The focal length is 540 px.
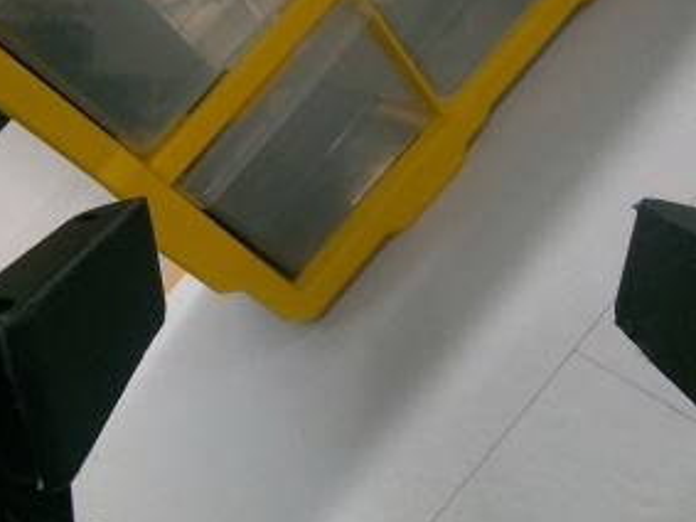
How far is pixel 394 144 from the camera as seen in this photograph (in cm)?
28.2

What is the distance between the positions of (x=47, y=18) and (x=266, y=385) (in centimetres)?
19.2

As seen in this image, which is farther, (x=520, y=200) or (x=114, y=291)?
(x=520, y=200)

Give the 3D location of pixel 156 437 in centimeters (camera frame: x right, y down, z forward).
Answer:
(-11.8, 10.8, 32.7)

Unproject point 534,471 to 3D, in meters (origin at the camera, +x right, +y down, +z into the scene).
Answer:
(0.062, 0.070, 0.175)

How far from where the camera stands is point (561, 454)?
0.173 metres

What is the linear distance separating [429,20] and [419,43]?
0.011 meters

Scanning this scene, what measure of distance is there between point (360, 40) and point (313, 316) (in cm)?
13.7

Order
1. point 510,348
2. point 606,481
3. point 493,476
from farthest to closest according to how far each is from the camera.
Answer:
point 510,348 > point 493,476 > point 606,481

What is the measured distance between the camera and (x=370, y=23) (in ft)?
0.814

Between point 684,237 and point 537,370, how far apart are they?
12.5 centimetres

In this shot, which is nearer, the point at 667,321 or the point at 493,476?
the point at 667,321

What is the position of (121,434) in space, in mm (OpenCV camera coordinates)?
(-150, 115, 353)

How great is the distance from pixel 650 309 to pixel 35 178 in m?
1.623

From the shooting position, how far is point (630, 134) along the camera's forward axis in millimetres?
231

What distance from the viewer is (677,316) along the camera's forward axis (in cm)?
8.2

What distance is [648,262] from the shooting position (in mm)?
89

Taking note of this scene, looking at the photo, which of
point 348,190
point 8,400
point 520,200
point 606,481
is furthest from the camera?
point 348,190

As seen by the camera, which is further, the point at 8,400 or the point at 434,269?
the point at 434,269

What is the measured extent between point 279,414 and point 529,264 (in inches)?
5.58

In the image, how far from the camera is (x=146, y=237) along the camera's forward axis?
0.092 meters

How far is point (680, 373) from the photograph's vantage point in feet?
0.269

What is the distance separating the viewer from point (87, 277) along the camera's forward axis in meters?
0.076
